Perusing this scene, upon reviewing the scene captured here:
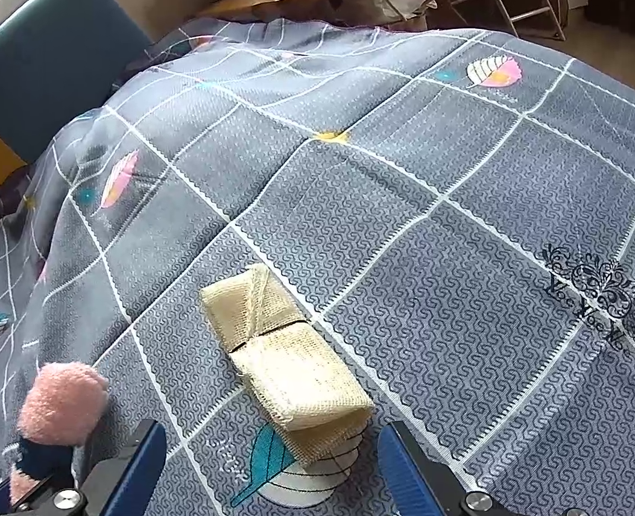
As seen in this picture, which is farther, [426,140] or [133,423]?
[426,140]

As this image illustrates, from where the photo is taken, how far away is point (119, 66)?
64.2 cm

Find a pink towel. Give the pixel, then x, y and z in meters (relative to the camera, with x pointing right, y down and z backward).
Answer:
(62,405), at (-0.154, 0.085, -0.172)

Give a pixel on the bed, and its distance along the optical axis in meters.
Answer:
(484, 267), 0.184 meters

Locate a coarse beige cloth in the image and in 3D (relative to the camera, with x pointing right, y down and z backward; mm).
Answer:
[285,351], at (-15, 44, -169)

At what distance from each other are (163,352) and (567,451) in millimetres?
240

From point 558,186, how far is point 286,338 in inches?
7.44

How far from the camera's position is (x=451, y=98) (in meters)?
0.270

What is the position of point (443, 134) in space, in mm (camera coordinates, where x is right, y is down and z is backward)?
(93, -93, -250)

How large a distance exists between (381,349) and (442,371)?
34 millimetres

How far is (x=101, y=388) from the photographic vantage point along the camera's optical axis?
7.82 inches

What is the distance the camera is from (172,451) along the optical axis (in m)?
0.182

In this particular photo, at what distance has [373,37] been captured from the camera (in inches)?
19.49

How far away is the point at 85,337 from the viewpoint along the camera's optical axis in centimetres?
25.9

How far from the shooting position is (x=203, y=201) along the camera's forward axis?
283 millimetres

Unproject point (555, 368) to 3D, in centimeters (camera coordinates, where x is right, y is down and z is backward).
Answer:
(11.3, 4.4, -14.2)

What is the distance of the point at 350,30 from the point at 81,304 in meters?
0.564

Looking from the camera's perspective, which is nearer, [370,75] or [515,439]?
[515,439]

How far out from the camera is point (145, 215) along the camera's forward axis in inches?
11.87

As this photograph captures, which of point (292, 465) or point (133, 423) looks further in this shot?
point (133, 423)
